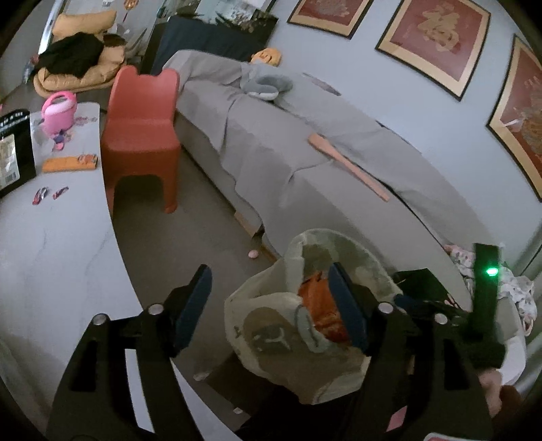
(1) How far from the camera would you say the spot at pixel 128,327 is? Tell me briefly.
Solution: 6.1 centimeters.
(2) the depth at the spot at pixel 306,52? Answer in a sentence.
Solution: It's roughly 131.3 centimeters from the lens.
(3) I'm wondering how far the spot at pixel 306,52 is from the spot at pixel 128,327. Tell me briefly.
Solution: 192.3 centimeters or so.
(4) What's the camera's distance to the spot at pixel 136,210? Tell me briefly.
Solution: Approximately 77.4 centimeters.
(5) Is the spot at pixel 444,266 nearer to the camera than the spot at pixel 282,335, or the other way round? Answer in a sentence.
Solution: The spot at pixel 282,335 is closest.
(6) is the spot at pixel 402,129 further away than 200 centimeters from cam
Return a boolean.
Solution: false
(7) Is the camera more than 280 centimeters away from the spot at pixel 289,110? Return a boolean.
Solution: false
